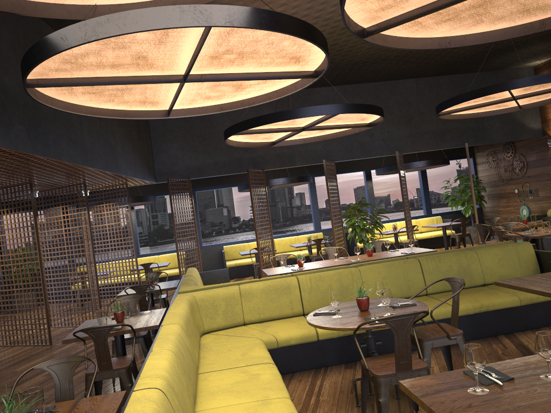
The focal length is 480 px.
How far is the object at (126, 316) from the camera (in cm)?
526.6
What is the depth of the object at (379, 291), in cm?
416.7
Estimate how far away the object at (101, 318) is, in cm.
476.2
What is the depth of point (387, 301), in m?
3.73
